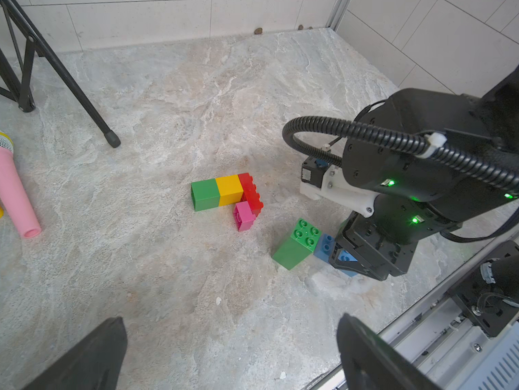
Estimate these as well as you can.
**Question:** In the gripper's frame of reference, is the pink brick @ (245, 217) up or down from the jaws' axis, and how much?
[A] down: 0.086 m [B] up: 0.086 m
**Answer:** [A] down: 0.086 m

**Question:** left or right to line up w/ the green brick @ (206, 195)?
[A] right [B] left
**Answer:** [B] left

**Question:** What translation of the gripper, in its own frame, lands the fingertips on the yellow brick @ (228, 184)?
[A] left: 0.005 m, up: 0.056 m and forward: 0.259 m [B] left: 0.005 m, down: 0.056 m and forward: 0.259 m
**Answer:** [B] left: 0.005 m, down: 0.056 m and forward: 0.259 m

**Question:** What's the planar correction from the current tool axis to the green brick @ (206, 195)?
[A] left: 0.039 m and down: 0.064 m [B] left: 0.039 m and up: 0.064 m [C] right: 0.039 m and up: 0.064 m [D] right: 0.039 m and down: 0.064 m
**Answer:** [A] left: 0.039 m and down: 0.064 m

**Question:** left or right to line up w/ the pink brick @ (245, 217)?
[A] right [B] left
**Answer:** [A] right

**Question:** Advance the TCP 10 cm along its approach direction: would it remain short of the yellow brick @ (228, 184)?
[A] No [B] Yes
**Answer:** [B] Yes

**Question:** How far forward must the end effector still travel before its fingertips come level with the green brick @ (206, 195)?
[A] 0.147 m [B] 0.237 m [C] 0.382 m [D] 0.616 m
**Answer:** [B] 0.237 m

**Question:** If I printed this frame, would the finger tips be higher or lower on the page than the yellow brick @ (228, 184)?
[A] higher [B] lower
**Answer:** [B] lower

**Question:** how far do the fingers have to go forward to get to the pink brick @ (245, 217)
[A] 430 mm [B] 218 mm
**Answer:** [B] 218 mm

